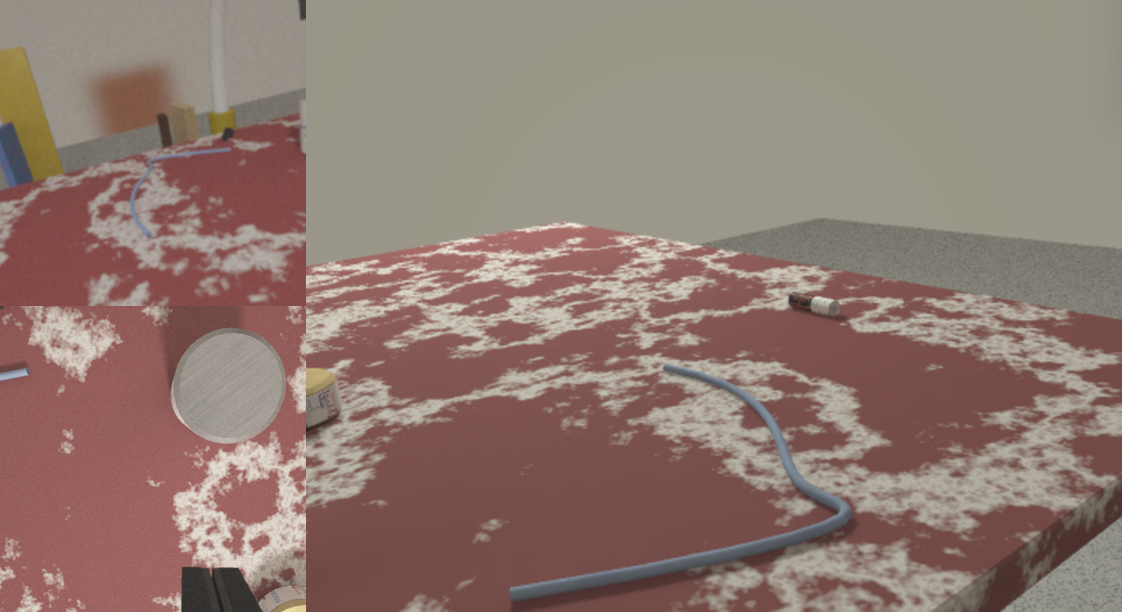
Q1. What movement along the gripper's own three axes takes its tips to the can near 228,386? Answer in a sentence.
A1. I'd say 2.6cm to the right, 7.2cm up and 12.2cm forward.

